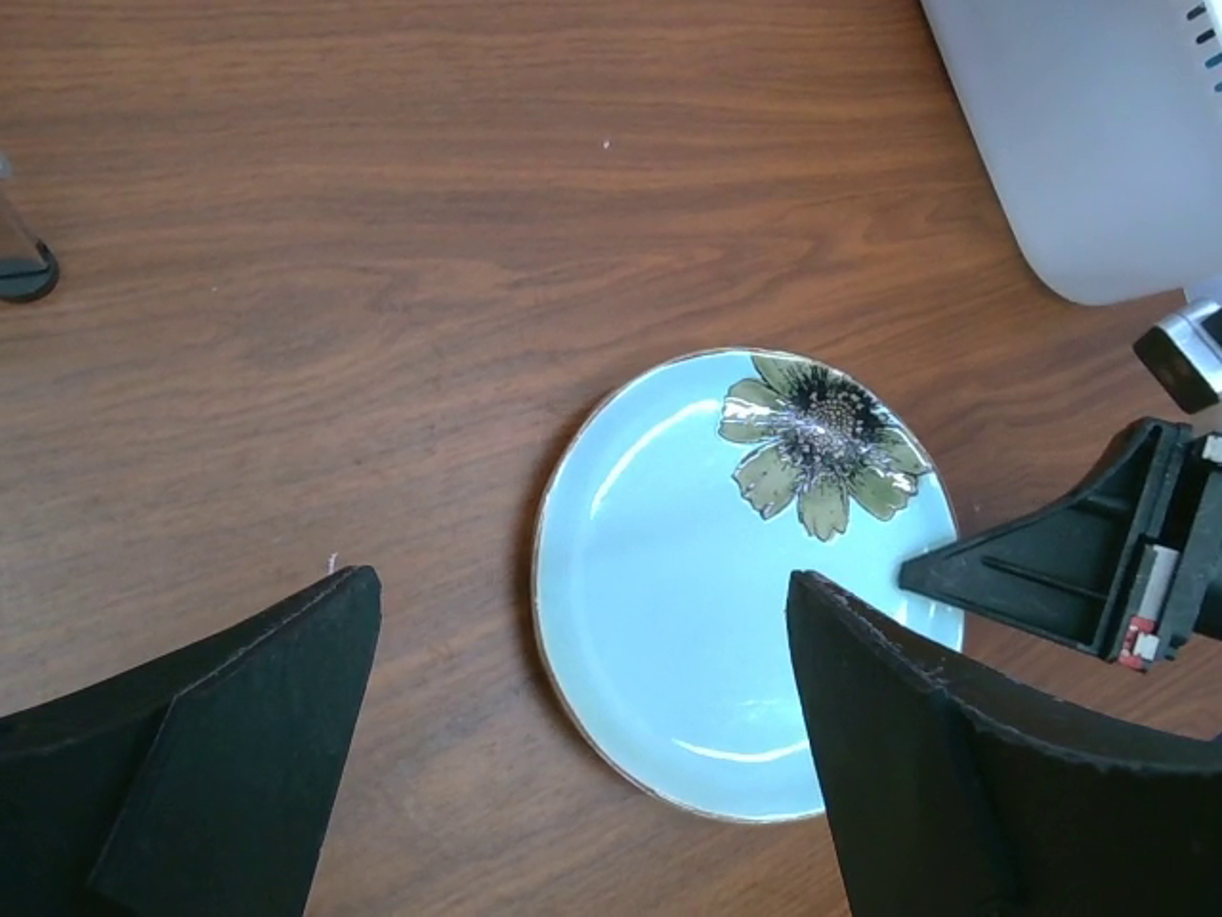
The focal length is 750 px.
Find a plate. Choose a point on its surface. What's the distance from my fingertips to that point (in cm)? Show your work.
Where the fingertips would meet: pixel (582, 587), depth ≈ 14.8 cm
Plate: pixel (736, 469), depth ≈ 33.9 cm
Forward = object depth − fingertip depth = 33.9 − 14.8 = 19.1 cm
Right of the fingertips ≈ 5.9 cm
Down from the fingertips ≈ -2.2 cm
Total distance = √(forward² + right² + down²) = √(19.1² + 5.9² + (-2.2)²) = 20.1 cm
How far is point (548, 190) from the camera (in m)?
0.333
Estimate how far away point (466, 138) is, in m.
0.320
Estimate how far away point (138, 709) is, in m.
0.078
